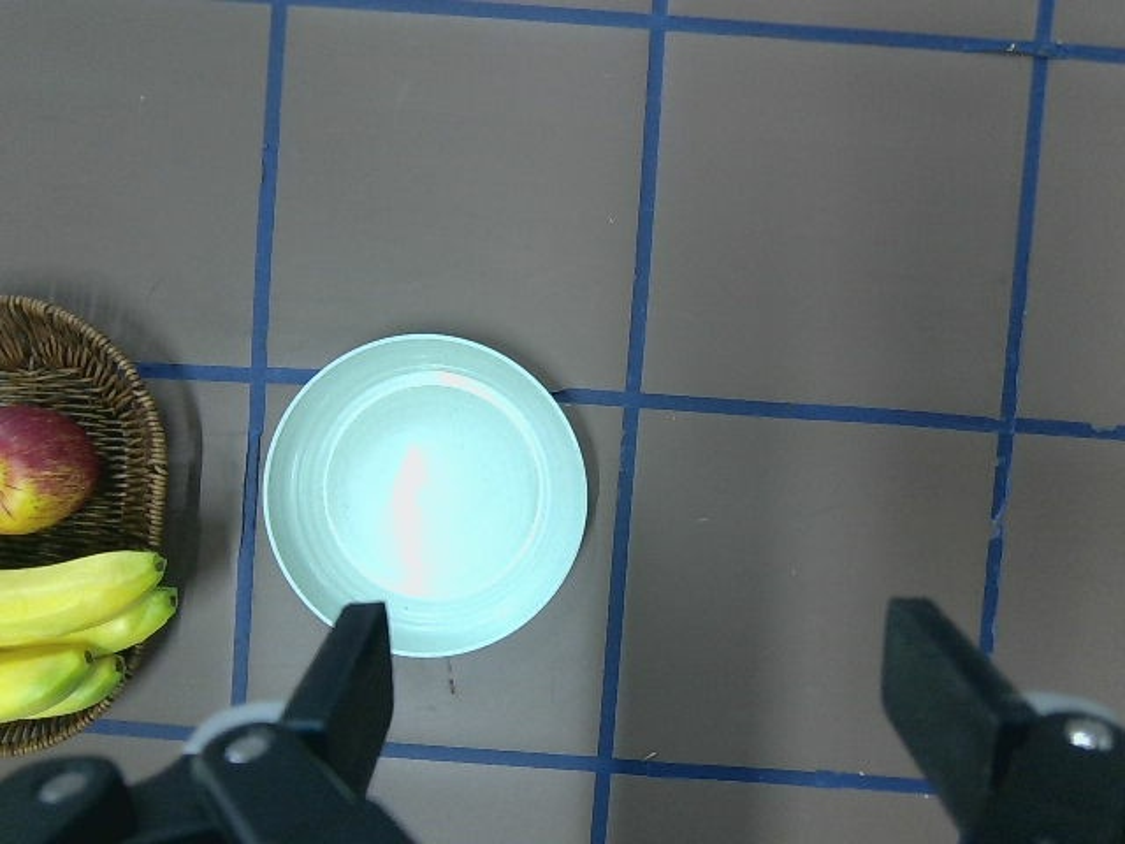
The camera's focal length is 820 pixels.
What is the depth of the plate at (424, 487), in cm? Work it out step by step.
Actual size: about 19.8 cm
Edges: (279, 429), (573, 558)
Apparent size = sqrt((573 - 279)^2 + (558 - 429)^2) = 321 px
Distance from the camera = focal length * actual size / apparent size = 820 * 19.8 / 321 = 50.6 cm
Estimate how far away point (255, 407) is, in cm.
52.8
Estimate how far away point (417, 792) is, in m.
0.537
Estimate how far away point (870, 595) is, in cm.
53.0
